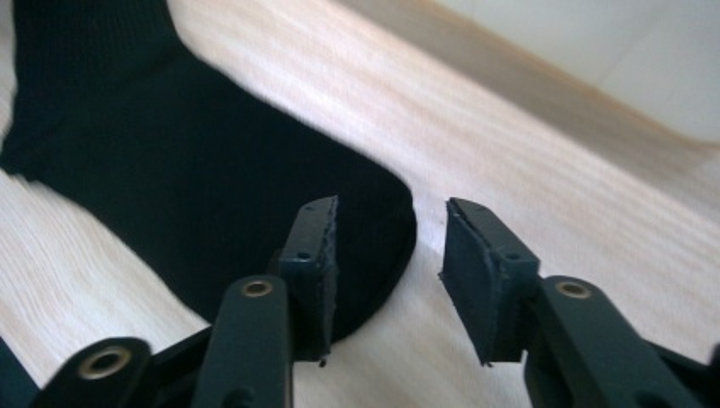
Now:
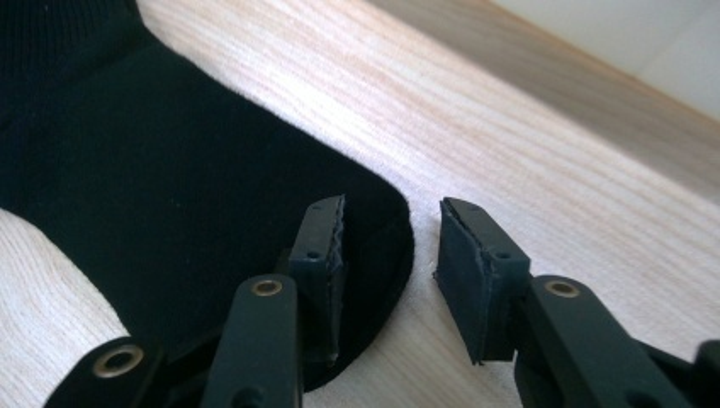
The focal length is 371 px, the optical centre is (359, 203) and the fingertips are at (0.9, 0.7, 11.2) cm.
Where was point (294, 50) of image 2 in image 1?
[312, 61]
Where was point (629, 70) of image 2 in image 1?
[591, 81]
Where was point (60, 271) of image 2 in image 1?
[107, 250]
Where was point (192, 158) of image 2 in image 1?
[224, 153]
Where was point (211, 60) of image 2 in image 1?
[239, 69]
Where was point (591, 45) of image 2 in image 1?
[561, 61]
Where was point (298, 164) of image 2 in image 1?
[317, 157]
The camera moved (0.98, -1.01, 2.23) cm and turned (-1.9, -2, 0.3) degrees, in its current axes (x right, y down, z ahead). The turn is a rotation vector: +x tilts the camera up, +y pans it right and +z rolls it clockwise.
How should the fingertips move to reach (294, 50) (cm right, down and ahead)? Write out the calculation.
Match in image 1: (312, 61)
Lens distortion: small
Corrected for the turn = (312, 61) rotated by (1.9, 2, -0.3) degrees = (324, 48)
Shift in x = 324 - 294 = 30 px
Pixels from centre = 324 - 359 = -35 px
Depth = (focal length * move right - pixels from centre * move ahead) / shift = (371 * 0.98 - (-35) * 2.23) / 30 = (363.58 - (-78.05)) / 30 = 441.63 / 30 = 14.7 cm
Right of the camera = (x - centre x) * depth / focal length = (294 - 359) * 14.7 / 371 = -2.6 cm
Down from the camera = (y - centre y) * depth / focal length = (50 - 203) * 14.7 / 371 = -6.1 cm
Offset = (right, down, depth) - fingertips = (-2.6, -6.1, 14.7) - (0.9, 0.7, 11.2) = (-3.5, -6.8, 3.5) cm
Between the fingers? no
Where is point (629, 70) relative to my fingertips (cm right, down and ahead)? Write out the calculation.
Match in image 1: (591, 81)
Lens distortion: small
Corrected for the turn = (591, 81) rotated by (1.9, 2, -0.3) degrees = (612, 63)
Shift in x = 612 - 629 = -17 px
Pixels from centre = 612 - 359 = 253 px
Depth = (focal length * move right - pixels from centre * move ahead) / shift = (371 * 0.98 - 253 * 2.23) / (-17) = (363.58 - 564.19) / (-17) = -200.61 / (-17) = 11.8 cm
Right of the camera = (x - centre x) * depth / focal length = (629 - 359) * 11.8 / 371 = 8.6 cm
Down from the camera = (y - centre y) * depth / focal length = (70 - 203) * 11.8 / 371 = -4.2 cm
Offset = (right, down, depth) - fingertips = (8.6, -4.2, 11.8) - (0.9, 0.7, 11.2) = (7.7, -4.9, 0.6) cm
Between the fingers? no
